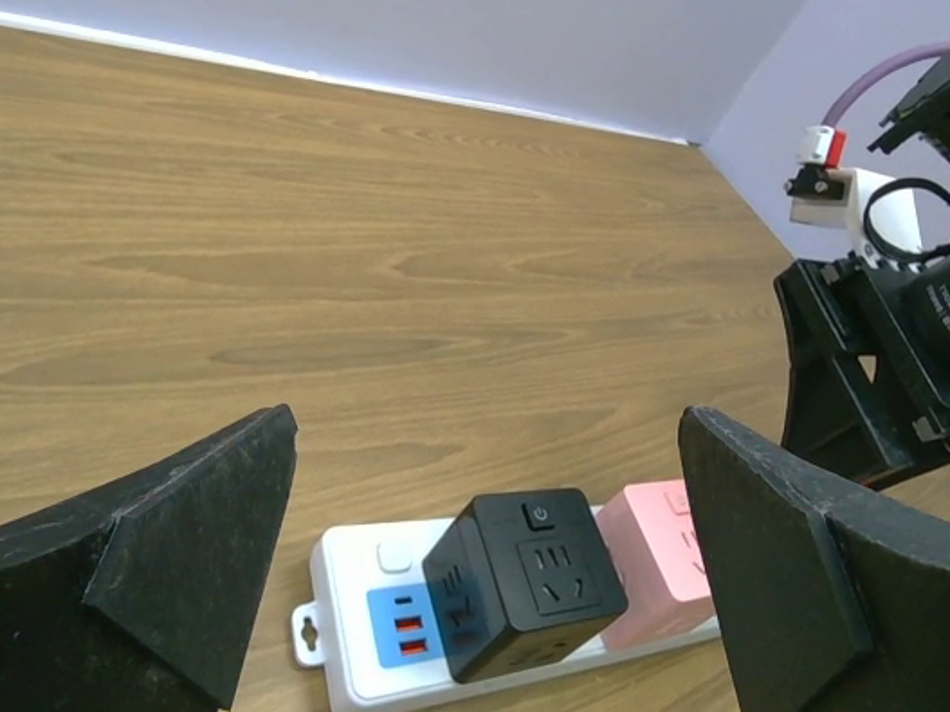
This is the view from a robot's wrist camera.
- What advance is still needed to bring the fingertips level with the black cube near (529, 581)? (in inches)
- 0.8 inches.
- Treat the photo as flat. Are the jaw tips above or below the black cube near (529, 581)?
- Above.
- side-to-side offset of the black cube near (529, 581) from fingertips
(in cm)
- Right by 1.1 centimetres.
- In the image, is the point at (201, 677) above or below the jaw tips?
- Below.
